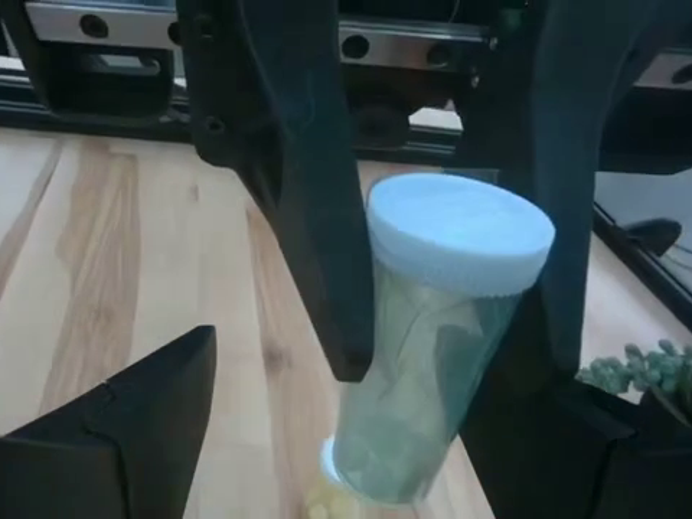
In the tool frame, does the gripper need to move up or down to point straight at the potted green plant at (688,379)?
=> down
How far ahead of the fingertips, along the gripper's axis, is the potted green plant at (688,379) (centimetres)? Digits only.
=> 12.7
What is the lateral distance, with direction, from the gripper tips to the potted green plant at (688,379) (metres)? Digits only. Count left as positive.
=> -0.219
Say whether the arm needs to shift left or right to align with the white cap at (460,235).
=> right
